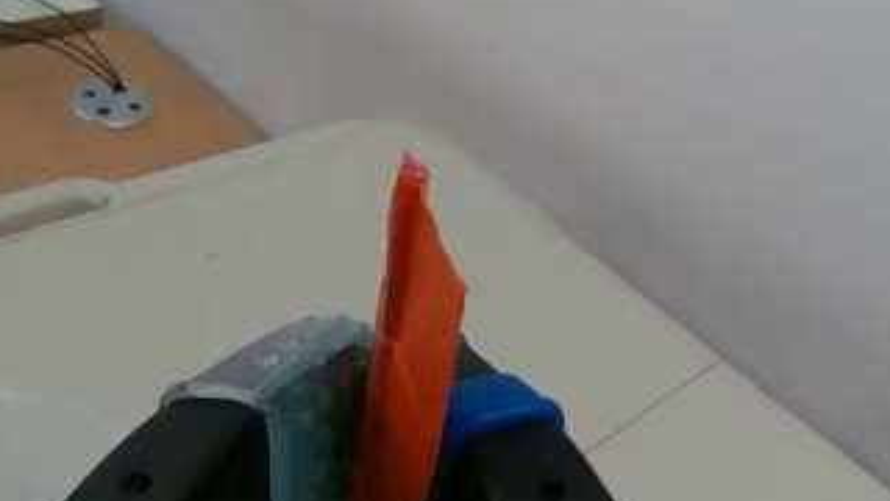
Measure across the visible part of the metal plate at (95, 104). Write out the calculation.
Physical size ≈ 7.6 cm
Edges: (70, 96), (151, 113)
Size in pixels = sqrt((151 - 70)^2 + (113 - 96)^2) = 83 px
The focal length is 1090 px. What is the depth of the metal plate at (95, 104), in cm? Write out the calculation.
Distance = focal length * physical size / size in pixels = 1090 * 7.6 / 83 = 99.8 cm
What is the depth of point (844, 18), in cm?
64.3
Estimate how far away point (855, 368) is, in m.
0.723
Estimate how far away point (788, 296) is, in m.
0.739
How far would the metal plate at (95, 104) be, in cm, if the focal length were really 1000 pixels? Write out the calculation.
Distance = focal length * physical size / size in pixels = 1000 * 7.6 / 83 = 91.6 cm
